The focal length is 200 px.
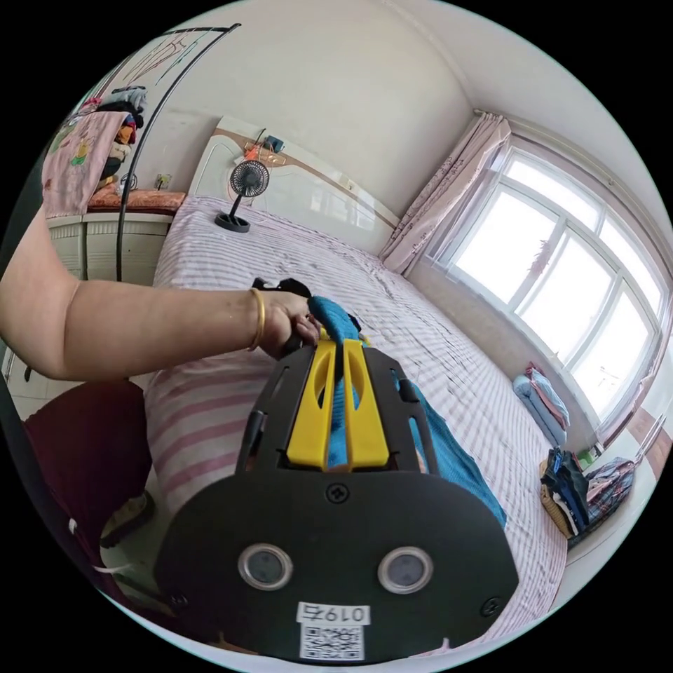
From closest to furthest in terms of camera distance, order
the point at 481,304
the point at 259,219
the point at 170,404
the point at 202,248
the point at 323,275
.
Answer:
the point at 170,404 < the point at 202,248 < the point at 323,275 < the point at 259,219 < the point at 481,304

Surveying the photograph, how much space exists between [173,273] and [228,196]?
49.63 inches

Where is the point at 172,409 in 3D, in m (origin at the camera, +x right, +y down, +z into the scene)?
(-0.261, 0.106, 0.229)

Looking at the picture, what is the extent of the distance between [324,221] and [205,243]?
1547mm

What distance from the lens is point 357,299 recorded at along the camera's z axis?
1.00 m

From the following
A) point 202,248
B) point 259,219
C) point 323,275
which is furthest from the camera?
point 259,219

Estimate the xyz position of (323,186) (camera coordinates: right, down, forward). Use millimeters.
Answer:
(-160, -1507, 1575)

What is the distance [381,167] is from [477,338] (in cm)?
234.6

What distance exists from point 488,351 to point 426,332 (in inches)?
56.32

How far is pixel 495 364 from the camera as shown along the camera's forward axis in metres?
1.73

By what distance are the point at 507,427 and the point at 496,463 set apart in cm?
42.1

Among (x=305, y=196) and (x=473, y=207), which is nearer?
(x=305, y=196)

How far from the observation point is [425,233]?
2.24 m

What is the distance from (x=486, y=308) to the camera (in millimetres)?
1971

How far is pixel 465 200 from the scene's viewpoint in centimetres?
199.6

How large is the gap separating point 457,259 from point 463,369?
7.289ft

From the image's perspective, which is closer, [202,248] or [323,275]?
[202,248]

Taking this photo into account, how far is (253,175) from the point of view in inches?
31.82

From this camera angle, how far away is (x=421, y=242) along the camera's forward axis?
2.33 metres

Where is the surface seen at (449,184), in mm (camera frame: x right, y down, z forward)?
(1468, -2100, 1879)

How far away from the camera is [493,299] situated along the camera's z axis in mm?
2001

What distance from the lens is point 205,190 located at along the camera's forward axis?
1023 millimetres
